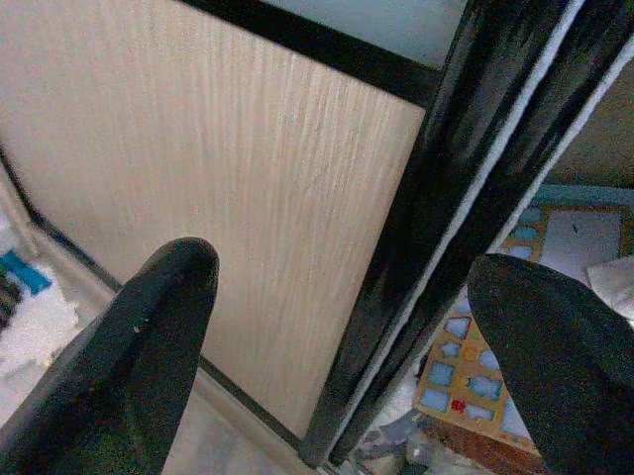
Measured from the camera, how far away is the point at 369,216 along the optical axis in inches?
10.70

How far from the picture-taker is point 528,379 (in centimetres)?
7.9

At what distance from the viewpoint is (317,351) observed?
0.427m

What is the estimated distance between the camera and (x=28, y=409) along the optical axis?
54mm

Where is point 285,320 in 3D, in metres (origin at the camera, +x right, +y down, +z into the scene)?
(-0.036, 0.087, 0.426)

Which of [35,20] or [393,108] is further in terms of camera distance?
[35,20]

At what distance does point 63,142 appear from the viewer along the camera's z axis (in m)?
0.500

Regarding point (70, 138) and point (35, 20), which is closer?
point (35, 20)

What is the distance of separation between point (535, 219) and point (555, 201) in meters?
0.046

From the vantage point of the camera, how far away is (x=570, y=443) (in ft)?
0.220

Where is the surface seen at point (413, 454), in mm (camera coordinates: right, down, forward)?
(143, 331, 613)

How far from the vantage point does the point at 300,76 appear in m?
0.241

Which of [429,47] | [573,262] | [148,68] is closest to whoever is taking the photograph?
[429,47]

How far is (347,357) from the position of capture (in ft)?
1.273

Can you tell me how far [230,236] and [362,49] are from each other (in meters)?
0.232

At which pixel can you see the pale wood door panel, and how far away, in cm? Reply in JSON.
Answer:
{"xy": [227, 197], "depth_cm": 35.8}

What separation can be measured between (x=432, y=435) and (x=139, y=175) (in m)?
0.505

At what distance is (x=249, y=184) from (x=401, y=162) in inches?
5.63
